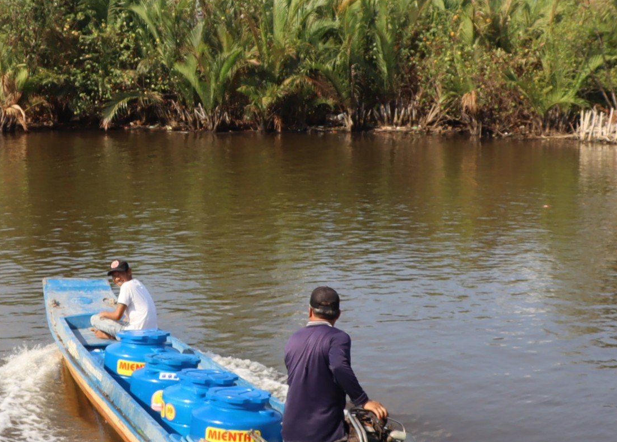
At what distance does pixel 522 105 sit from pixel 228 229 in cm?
2379

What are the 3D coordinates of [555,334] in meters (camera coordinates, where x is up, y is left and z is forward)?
(-1.40, -3.06, 13.56)

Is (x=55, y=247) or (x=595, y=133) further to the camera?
(x=595, y=133)

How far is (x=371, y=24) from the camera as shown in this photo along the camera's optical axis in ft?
145

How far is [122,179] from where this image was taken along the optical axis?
2951 cm

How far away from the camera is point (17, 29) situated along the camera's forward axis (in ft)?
149

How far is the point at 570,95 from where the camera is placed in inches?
1624

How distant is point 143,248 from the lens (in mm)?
19334

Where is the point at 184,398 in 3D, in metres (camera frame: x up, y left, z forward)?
(-1.42, 0.99, 8.87)

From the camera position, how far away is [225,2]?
1783 inches

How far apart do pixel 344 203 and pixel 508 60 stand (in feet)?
62.5

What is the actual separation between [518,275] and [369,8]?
1125 inches

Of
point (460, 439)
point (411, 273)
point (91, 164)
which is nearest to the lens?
point (460, 439)

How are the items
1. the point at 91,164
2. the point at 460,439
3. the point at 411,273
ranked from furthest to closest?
the point at 91,164
the point at 411,273
the point at 460,439

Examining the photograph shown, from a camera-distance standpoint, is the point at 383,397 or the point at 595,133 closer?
the point at 383,397

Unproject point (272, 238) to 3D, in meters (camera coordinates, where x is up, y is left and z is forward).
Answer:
(-0.32, 0.64, 20.23)

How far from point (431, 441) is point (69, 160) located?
26125mm

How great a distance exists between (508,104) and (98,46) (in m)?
17.1

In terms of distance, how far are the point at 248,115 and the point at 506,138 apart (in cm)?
1075

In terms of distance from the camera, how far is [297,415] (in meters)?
6.97

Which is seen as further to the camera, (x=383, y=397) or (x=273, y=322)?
(x=273, y=322)

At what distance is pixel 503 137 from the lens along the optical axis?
141ft

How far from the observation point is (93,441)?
34.0ft
